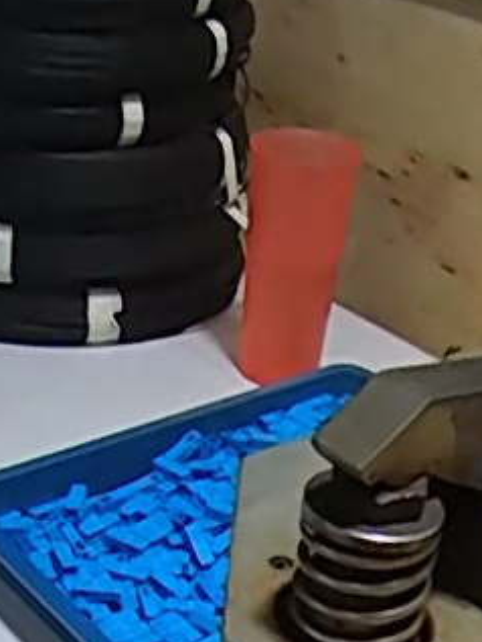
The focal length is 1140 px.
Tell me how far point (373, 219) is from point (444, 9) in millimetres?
189

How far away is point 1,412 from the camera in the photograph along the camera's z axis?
77.2cm

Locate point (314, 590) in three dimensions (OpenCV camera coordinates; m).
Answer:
(0.016, 0.058, 0.241)

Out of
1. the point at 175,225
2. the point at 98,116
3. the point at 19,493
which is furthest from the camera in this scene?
the point at 175,225

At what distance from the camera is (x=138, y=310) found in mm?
853

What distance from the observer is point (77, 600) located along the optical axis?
1.805ft

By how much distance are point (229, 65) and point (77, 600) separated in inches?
16.54

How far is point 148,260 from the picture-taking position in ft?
2.783

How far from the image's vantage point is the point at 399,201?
3.395 feet

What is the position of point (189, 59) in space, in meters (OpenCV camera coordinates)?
(-0.035, -0.172, 0.786)

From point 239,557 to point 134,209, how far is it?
0.580 m

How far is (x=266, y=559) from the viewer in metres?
0.265

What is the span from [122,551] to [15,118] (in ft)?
0.993

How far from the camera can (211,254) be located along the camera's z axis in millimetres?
881

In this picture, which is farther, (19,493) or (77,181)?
(77,181)

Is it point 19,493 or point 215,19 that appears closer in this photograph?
point 19,493

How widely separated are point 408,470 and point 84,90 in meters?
0.568

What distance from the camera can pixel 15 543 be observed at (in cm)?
57.4

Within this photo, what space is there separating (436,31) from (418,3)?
0.029 metres

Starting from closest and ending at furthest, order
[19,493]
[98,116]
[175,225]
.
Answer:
[19,493] → [98,116] → [175,225]

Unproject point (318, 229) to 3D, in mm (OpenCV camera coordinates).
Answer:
(52, -59, 774)

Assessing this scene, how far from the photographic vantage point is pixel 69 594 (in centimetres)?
55.4
